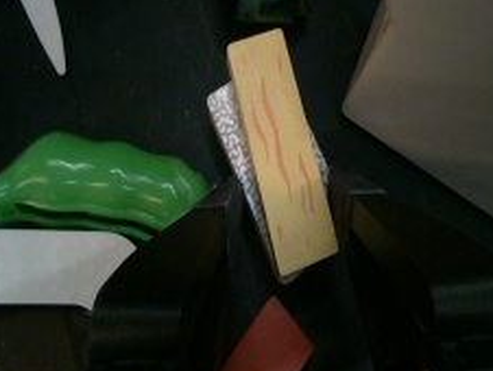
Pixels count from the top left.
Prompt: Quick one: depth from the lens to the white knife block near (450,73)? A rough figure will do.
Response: About 0.12m from the camera.

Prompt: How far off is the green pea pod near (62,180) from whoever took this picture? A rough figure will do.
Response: Looks like 0.13m.

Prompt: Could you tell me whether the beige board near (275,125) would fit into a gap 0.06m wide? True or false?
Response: true

